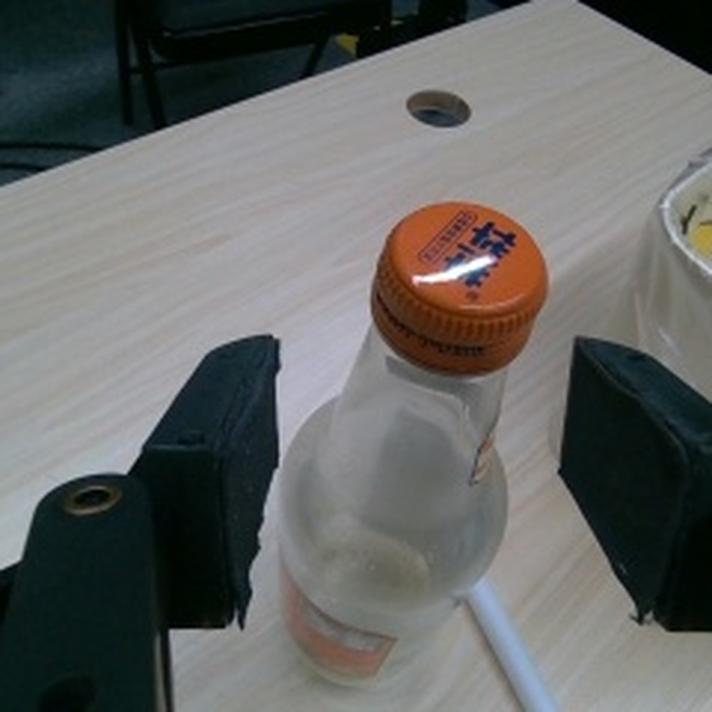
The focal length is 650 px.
If the bottle at x=393, y=467 should be pushed away from the white straw at x=514, y=657, do the fingers go on its right or left side in the camera image?
Answer:
right
If a grayscale depth render shows close things white and distant things black, which would be whiter, the white straw at x=514, y=657 or the orange cap at x=461, y=268?
Answer:
the orange cap
Panning which way, right or left, would bring the white straw at x=514, y=657 through the centre of the view before it exits?
Answer:
right
Which of the bottle at x=393, y=467 or the white straw at x=514, y=657 leaves more empty space between itself and the bottom of the image?
Answer:
the bottle
